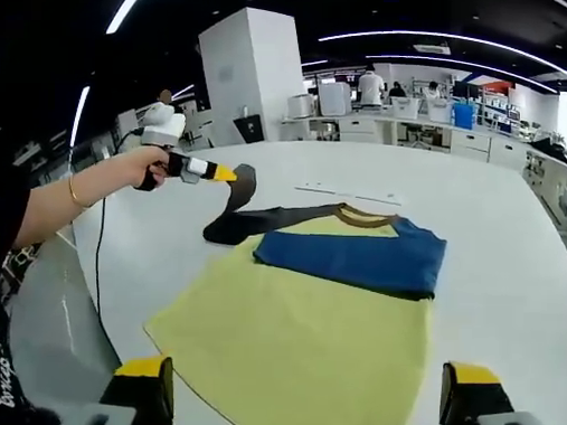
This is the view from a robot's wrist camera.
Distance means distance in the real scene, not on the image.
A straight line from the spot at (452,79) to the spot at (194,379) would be 706.4 centimetres long.
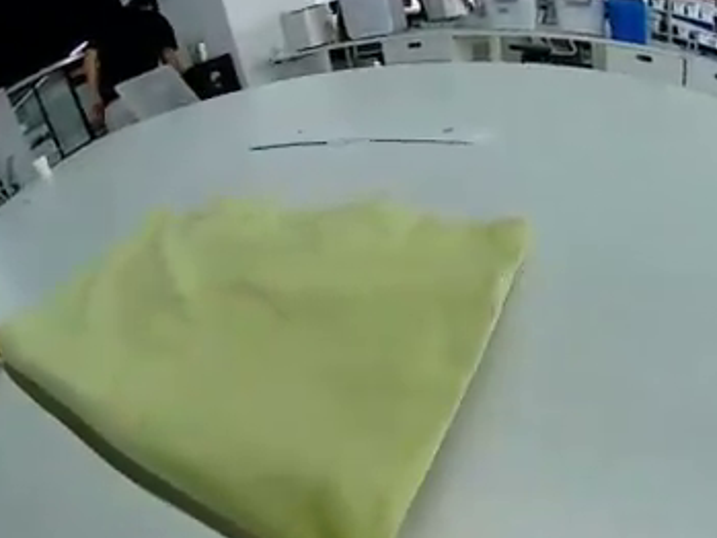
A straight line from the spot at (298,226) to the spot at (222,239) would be 6.0 centimetres long.
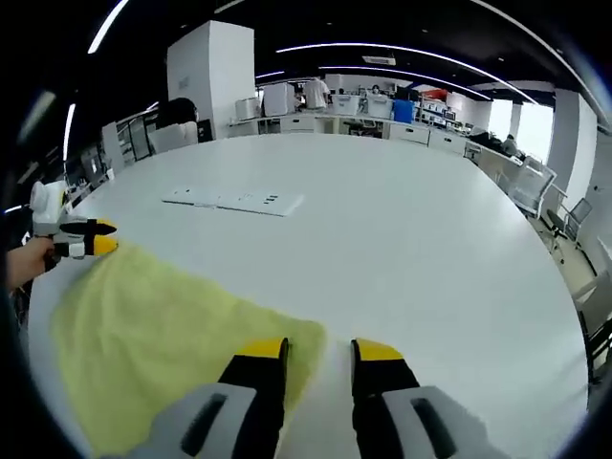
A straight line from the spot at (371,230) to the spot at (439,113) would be 579.4 centimetres long.
